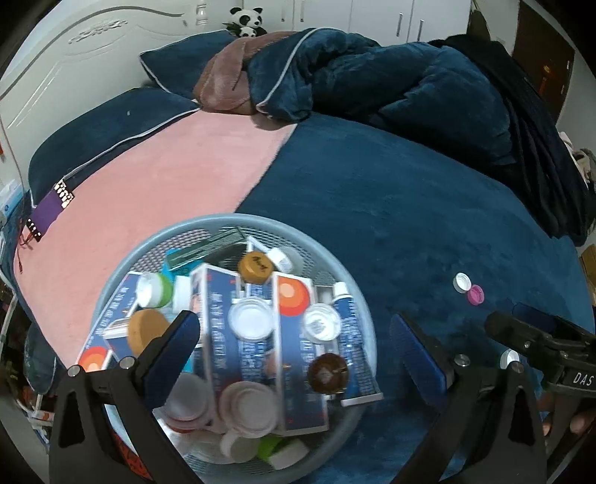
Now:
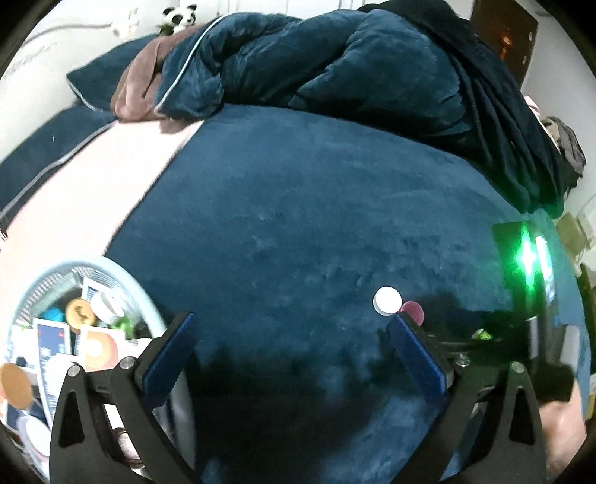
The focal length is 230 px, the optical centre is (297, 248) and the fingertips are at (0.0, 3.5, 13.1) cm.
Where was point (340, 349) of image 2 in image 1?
[437, 312]
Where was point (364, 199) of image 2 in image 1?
[442, 211]
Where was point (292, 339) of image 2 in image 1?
[408, 301]
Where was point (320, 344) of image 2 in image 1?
[425, 307]
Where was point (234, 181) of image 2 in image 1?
[344, 181]
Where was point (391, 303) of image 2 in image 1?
[465, 284]
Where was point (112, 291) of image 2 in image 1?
[285, 249]
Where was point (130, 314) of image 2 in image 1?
[301, 269]
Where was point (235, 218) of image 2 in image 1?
[354, 211]
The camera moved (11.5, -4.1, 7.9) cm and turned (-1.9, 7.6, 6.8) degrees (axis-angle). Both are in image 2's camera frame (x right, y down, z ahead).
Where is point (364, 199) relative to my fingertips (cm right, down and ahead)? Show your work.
Match in image 1: (442, 211)
Lens distortion: too large to triangulate
Estimated depth ≈ 32.4 cm
Right of the camera ≈ 9.9 cm
Down from the camera ≈ -7.2 cm
From the fingertips = (right, down, depth) − fingertips = (9.9, -7.2, 32.4) − (0.0, 3.5, 13.1) = (9.9, -10.7, 19.3) cm
Is that point where the fingertips would close? no
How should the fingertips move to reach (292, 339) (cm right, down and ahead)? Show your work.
Match in image 1: (408, 301)
Lens distortion: too large to triangulate
Estimated depth ≈ 20.0 cm
Right of the camera ≈ -0.4 cm
Down from the camera ≈ 8.4 cm
From the fingertips = (right, down, depth) − fingertips = (-0.4, 8.4, 20.0) − (0.0, 3.5, 13.1) = (-0.4, 4.9, 6.9) cm
Is that point where the fingertips would close? no
